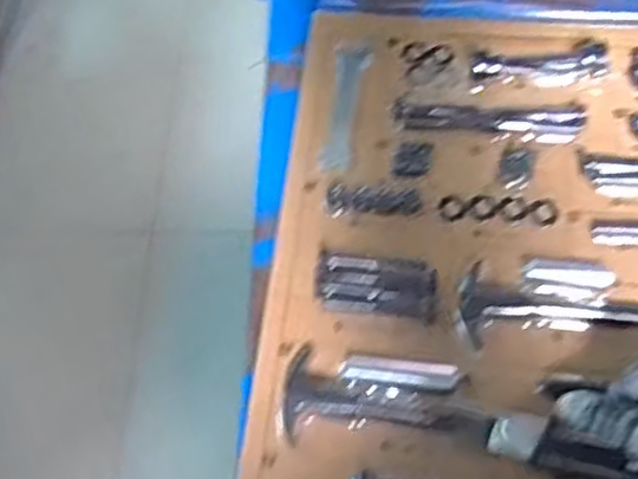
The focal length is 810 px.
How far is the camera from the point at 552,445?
46.1 cm

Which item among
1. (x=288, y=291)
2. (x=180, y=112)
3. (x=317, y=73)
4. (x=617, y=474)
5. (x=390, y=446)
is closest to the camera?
(x=617, y=474)

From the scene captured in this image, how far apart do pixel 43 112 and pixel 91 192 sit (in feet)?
0.84

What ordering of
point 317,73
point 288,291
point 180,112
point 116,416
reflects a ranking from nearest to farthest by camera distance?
point 288,291 → point 317,73 → point 116,416 → point 180,112

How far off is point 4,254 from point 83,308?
23.4 centimetres

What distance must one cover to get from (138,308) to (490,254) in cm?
123.1

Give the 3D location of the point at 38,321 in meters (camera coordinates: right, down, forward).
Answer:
(-0.573, 0.164, 1.677)

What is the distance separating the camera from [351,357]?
52.0 centimetres

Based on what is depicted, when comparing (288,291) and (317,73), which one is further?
(317,73)

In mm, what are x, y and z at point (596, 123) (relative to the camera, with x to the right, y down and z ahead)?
(203, -85, 584)

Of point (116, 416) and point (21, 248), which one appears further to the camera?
point (21, 248)

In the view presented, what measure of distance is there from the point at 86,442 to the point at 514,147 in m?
1.23

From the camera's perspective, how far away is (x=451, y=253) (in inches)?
21.52

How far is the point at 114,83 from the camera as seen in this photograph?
2.00 meters

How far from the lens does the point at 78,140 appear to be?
6.252ft

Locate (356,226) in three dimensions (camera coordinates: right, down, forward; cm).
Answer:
(2.6, -1.0, 56.4)

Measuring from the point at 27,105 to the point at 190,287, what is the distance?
662 millimetres

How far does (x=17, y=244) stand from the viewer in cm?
176.4

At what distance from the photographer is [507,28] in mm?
632

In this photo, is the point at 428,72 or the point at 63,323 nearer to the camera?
the point at 428,72

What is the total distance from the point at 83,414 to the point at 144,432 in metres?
0.13

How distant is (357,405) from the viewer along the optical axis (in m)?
0.50

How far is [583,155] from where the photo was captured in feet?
1.85
